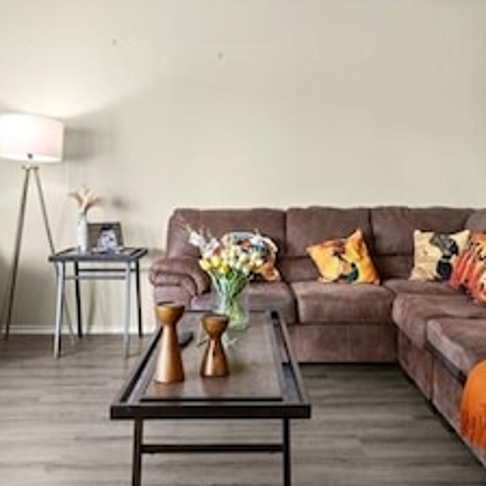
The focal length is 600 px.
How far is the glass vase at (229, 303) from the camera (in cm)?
235.2
